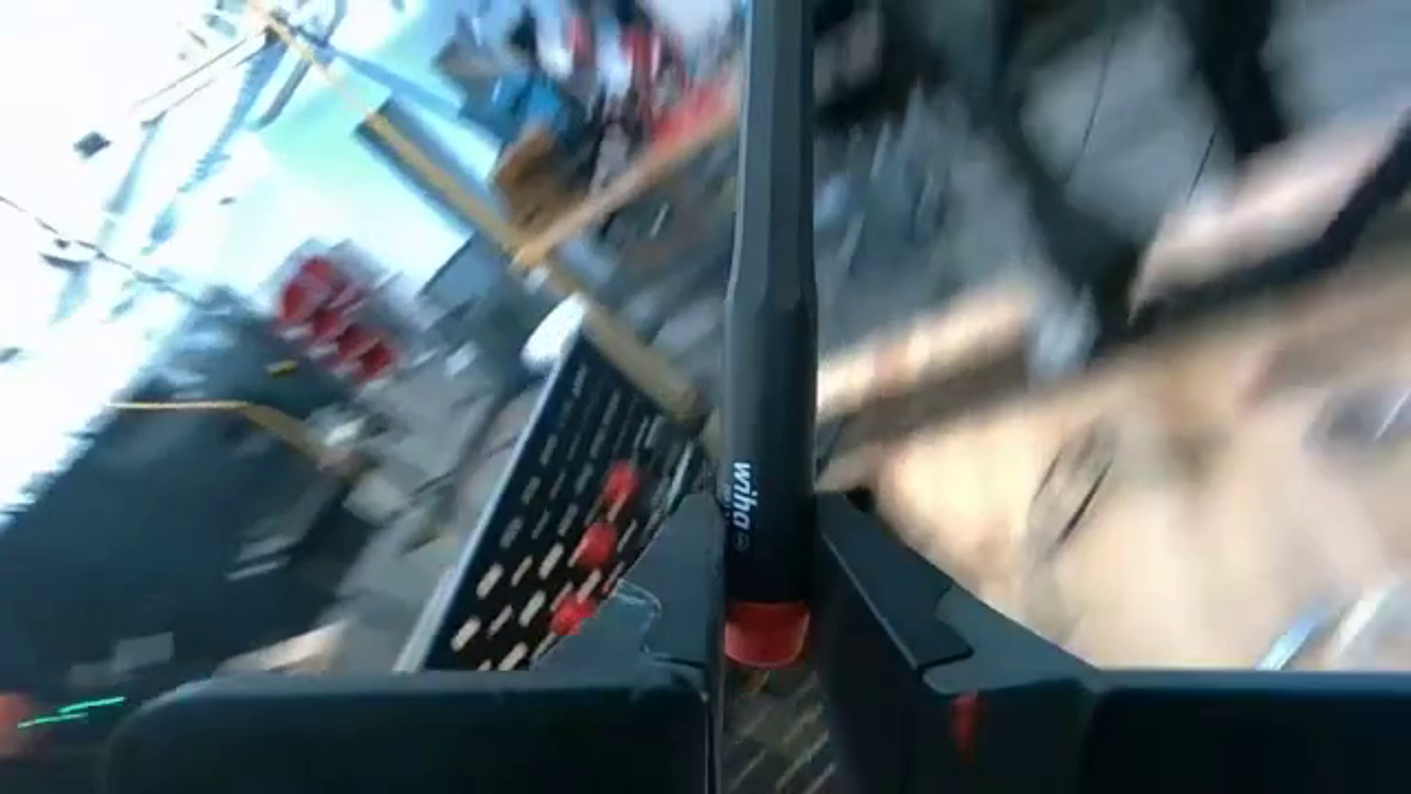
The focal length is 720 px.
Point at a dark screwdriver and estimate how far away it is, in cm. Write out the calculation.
Position in the image: (772, 301)
Edges: (725, 332), (813, 334)
Span in pixels = sqrt((813 - 725)**2 + (334 - 332)**2) = 88 px
Real span ~ 1.2 cm
Distance = focal length * real span / span in pixels = 720 * 1.2 / 88 = 9.8 cm
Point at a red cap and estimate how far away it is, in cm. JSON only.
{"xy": [766, 627], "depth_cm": 9.6}
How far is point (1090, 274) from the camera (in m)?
0.629
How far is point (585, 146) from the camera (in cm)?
233.3
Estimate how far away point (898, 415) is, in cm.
84.8
